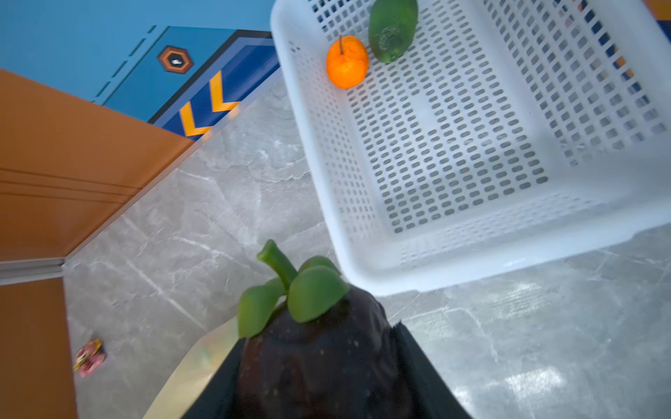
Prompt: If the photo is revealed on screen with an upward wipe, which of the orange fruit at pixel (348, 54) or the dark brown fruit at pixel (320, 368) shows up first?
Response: the dark brown fruit

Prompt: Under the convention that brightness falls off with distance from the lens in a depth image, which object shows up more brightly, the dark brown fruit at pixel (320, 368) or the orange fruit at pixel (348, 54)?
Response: the dark brown fruit

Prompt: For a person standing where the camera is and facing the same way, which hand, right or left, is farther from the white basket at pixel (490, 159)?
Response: left

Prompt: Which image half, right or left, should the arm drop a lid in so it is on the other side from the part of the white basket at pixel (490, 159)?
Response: left

